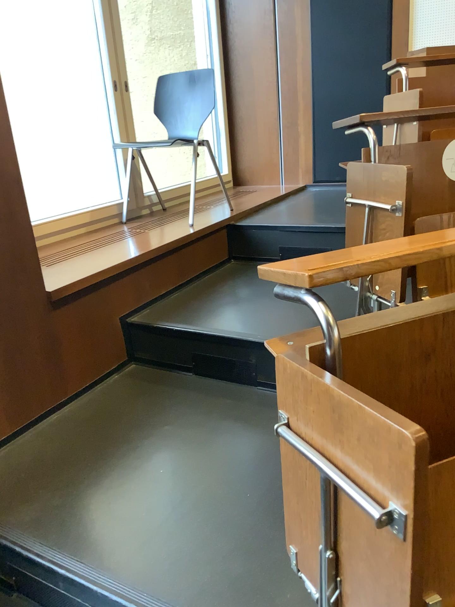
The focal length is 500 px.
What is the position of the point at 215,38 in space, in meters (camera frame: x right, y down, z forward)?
(-0.08, -2.00, 3.90)

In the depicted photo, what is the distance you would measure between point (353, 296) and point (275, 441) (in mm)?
706

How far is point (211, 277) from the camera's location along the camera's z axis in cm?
273

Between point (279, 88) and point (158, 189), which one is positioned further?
point (279, 88)

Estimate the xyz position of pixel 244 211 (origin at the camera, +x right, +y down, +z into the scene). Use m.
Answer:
(0.12, -0.57, 3.38)

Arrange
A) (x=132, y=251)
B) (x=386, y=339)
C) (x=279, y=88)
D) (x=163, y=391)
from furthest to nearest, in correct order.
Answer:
1. (x=279, y=88)
2. (x=132, y=251)
3. (x=163, y=391)
4. (x=386, y=339)

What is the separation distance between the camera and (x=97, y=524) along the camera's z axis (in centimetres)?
136

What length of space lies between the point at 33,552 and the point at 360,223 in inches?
51.0

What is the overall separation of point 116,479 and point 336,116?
3106mm

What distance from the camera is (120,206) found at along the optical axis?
9.96 feet

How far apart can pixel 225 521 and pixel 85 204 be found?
2.06m

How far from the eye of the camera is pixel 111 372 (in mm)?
2207

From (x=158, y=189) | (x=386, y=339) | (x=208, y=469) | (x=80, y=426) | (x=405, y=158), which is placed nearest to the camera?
(x=386, y=339)

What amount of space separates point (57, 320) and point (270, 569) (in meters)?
1.18

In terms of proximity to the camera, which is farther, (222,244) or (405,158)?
(222,244)

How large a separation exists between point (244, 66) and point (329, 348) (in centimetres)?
366

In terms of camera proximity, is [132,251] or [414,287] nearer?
[414,287]

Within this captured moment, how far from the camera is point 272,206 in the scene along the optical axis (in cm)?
348

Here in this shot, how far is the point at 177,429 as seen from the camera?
5.82 ft

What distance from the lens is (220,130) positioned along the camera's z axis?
13.6 ft

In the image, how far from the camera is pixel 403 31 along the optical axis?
333 cm

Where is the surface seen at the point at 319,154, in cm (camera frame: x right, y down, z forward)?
(72, -109, 387)

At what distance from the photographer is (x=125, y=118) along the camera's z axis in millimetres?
3053
